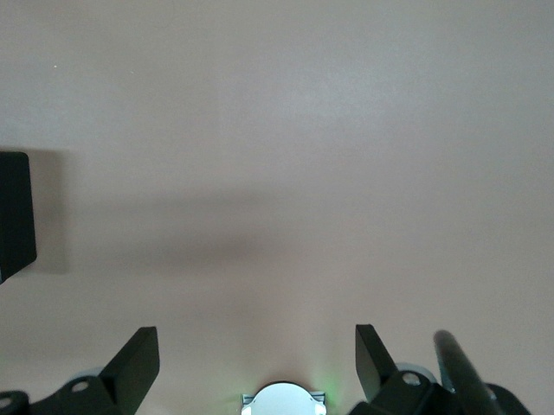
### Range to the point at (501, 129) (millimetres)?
619 millimetres

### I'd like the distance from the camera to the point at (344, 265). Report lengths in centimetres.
68.1 centimetres

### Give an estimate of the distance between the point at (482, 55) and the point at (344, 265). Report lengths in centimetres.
46.2 centimetres

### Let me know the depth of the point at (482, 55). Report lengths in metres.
0.594 metres

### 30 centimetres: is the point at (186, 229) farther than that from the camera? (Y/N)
Y

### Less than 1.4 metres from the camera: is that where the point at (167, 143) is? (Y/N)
Y

